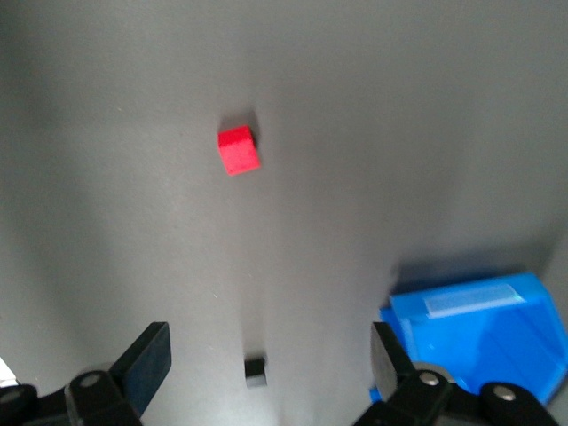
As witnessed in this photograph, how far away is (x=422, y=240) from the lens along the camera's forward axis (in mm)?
517

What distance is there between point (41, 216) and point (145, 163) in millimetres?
139

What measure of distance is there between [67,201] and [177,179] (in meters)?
0.125

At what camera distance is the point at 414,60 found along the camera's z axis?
14.62 inches

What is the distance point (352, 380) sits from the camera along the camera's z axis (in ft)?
2.288

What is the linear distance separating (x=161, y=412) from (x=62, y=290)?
342mm

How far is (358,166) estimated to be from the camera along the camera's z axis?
431 mm

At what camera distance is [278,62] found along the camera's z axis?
349mm

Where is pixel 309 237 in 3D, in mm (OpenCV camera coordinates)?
(32, 32, 478)

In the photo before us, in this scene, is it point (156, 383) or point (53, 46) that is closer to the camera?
point (156, 383)

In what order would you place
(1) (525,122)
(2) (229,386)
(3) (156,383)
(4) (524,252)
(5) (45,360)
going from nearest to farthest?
(3) (156,383) < (1) (525,122) < (5) (45,360) < (4) (524,252) < (2) (229,386)

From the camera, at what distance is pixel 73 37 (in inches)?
12.04

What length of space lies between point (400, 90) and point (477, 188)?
0.657 ft

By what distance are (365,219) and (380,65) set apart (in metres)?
0.202

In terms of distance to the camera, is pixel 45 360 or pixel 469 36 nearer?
pixel 469 36

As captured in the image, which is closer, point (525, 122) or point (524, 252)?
point (525, 122)

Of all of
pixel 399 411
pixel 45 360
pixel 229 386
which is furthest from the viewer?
pixel 229 386

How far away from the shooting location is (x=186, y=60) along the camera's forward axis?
33.3 centimetres

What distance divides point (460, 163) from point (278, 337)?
0.392m

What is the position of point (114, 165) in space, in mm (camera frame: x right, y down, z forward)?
(-189, -54, 375)

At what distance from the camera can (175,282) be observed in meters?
0.479

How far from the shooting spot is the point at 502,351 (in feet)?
1.983

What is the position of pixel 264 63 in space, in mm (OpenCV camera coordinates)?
(-23, -153, 347)
